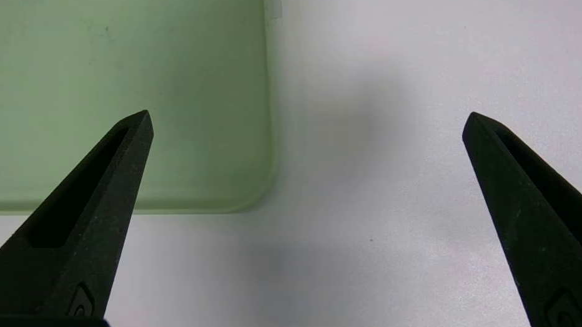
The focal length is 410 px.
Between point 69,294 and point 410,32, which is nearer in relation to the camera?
point 69,294

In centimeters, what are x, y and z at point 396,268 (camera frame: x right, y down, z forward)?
(5.7, 5.7, 22.6)

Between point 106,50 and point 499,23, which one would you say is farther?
point 106,50

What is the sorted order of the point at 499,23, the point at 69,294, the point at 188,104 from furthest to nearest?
the point at 188,104
the point at 499,23
the point at 69,294

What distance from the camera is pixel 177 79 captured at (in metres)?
0.241

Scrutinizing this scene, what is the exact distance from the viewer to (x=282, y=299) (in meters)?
0.240

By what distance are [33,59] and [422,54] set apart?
24.7cm

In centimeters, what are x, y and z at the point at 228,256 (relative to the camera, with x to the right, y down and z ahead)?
(-3.8, 5.6, 24.5)

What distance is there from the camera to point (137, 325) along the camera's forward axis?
10.23 inches

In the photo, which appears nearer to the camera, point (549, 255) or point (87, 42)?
point (549, 255)

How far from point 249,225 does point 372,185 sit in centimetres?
7.5

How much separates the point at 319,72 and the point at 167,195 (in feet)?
0.389

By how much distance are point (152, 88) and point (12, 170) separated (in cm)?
12.0

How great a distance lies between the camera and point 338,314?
0.234 meters

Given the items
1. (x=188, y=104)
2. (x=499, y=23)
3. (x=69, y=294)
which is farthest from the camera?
(x=188, y=104)

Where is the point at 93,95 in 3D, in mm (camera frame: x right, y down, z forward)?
(-128, -44, 253)

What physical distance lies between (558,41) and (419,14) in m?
0.068

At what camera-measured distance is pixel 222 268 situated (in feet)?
0.806

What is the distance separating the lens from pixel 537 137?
0.684 feet

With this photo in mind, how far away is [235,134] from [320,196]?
6.1 centimetres

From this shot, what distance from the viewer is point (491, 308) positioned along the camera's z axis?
0.218m

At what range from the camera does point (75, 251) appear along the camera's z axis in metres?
0.071

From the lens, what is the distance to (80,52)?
253 mm
